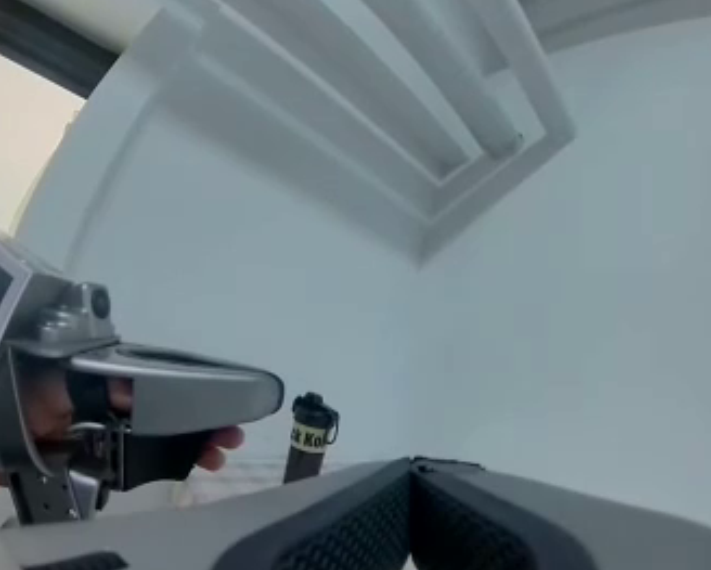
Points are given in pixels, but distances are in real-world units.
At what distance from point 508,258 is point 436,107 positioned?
0.591m

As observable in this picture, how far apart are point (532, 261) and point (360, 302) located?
1.715 feet

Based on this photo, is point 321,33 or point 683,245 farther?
point 321,33

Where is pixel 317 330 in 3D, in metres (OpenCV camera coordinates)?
(-0.106, 0.125, 0.905)

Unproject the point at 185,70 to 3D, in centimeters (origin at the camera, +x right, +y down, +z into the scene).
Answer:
(-43.4, -52.5, 70.8)

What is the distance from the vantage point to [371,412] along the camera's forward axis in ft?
3.267

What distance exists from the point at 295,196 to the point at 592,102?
0.999 meters

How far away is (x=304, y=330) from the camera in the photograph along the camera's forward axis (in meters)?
0.882

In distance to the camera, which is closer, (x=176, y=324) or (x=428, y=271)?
(x=176, y=324)

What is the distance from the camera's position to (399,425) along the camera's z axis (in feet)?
3.261

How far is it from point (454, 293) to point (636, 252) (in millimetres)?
548

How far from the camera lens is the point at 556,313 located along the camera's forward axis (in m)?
0.735

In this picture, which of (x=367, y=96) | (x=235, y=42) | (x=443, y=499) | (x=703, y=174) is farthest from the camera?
(x=367, y=96)

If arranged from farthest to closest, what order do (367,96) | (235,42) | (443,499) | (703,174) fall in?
1. (367,96)
2. (235,42)
3. (703,174)
4. (443,499)

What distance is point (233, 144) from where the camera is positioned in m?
0.791

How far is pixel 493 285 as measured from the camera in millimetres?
914

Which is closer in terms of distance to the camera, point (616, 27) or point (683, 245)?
point (683, 245)

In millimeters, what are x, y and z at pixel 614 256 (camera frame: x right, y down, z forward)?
(635, -77, 656)

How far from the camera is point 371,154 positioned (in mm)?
1059

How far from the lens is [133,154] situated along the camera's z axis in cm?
64.3

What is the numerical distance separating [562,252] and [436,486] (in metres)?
0.883

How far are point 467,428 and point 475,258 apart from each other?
52.2 cm

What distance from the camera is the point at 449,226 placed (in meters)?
1.134
